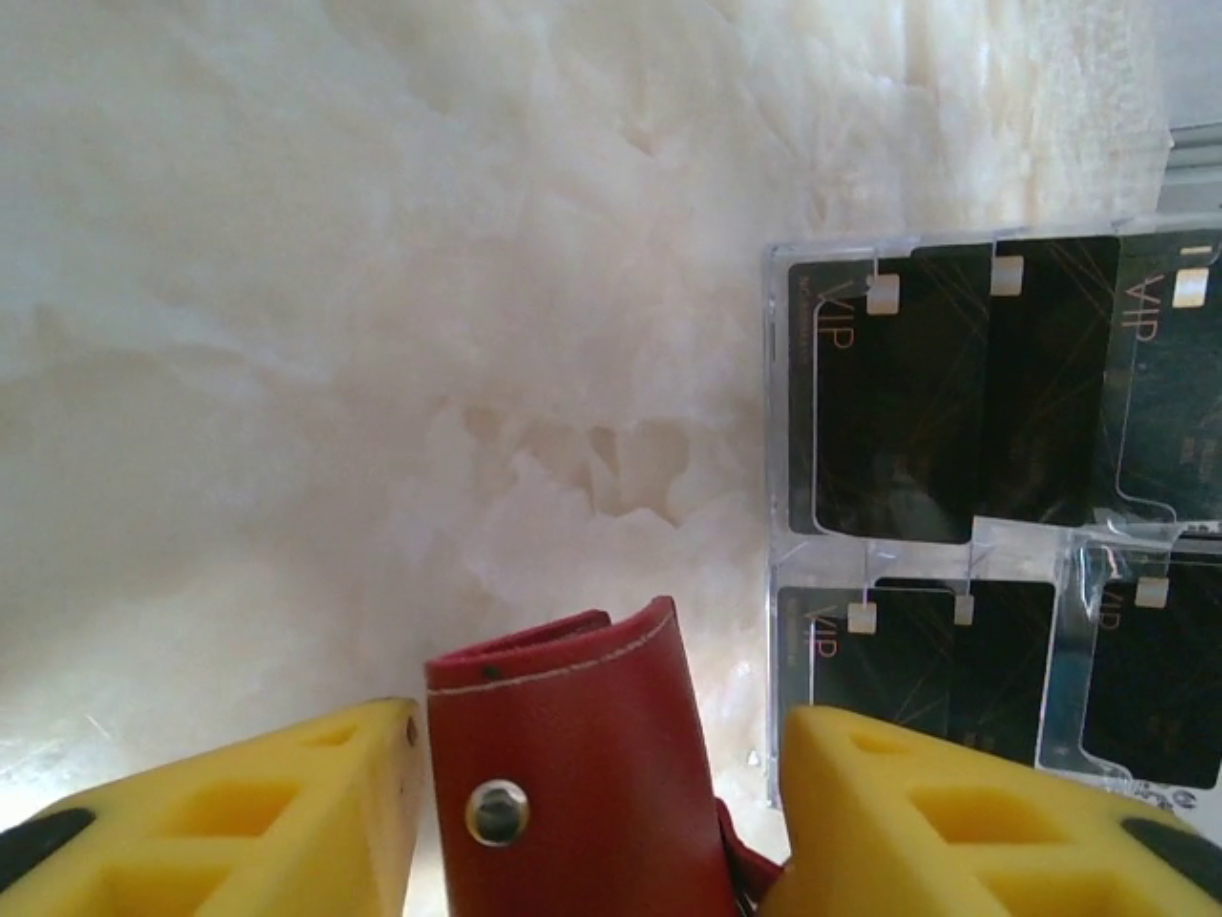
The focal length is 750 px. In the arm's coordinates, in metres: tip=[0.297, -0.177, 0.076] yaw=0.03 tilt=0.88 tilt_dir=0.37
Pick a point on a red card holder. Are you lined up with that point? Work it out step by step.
Red card holder: at (573, 765)
Where the gripper would land if lowered straight down: (598, 736)
Error right in the image ≈ -0.003 m
Error up in the image ≈ -0.003 m
Image right, in the arm's axes = (cos(yaw), sin(yaw)) = (cos(0.03), sin(0.03)) = (1.000, 0.030)
Image up, in the arm's axes = (-sin(yaw), cos(yaw)) = (-0.030, 1.000)
Move = error right · image right + error up · image up = -0.003 · (1.000, 0.030) + (-0.003) · (-0.030, 1.000) = (-0.003, -0.003) m
New position = tip + move = (0.297, -0.177) + (-0.003, -0.003) = (0.294, -0.180) m
Distance to move = √((-0.003)² + (-0.003)²) = 0.004 m
Lined up (within 0.02 m)? 0.004 < 0.02, so yes
